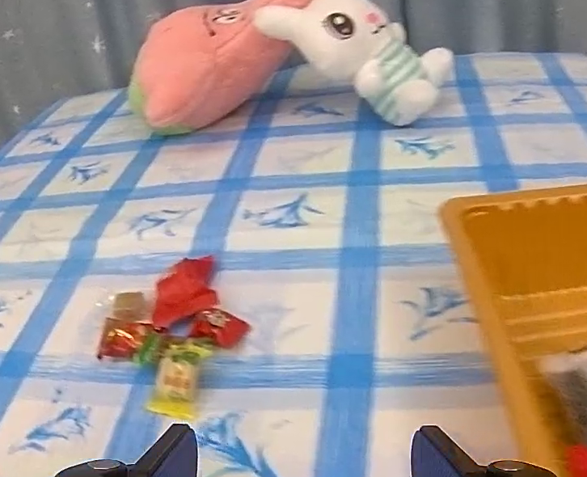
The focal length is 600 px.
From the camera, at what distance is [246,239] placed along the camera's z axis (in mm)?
464

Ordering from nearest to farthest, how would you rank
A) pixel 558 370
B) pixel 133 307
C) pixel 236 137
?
pixel 558 370, pixel 133 307, pixel 236 137

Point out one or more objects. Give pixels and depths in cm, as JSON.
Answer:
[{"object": "pink plush", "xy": [209, 65], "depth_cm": 58.3}, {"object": "white bunny plush", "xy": [371, 56], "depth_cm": 55.2}]

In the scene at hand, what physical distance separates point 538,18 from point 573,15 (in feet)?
0.172

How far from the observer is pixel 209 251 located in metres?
0.457

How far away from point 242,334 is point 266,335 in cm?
1.5

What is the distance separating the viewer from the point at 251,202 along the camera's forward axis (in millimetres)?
505

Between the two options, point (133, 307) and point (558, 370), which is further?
point (133, 307)

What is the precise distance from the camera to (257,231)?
470 mm

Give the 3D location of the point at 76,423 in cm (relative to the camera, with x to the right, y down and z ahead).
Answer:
(-13.1, 10.9, 33.6)

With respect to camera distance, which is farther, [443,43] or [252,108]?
[443,43]

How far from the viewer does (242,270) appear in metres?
0.434

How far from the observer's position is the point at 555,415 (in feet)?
0.948

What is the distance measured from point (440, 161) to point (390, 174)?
0.161 ft

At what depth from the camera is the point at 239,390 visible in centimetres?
34.3

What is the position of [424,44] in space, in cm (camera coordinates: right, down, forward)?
(17.8, -26.9, 79.4)

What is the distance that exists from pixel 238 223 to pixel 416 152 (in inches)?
7.06

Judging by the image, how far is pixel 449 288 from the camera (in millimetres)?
388
